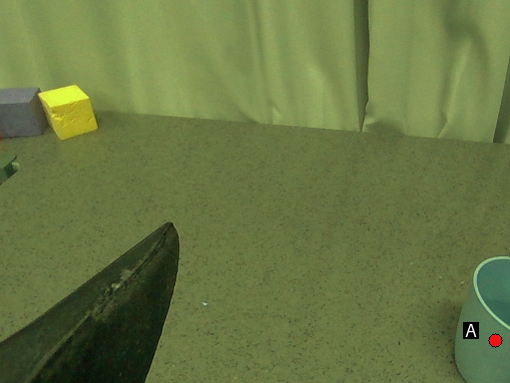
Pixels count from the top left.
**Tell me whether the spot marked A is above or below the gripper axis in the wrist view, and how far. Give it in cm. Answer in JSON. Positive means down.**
{"down_cm": 18.8}

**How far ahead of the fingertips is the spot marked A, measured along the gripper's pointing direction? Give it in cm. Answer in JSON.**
{"answer_cm": 10.6}

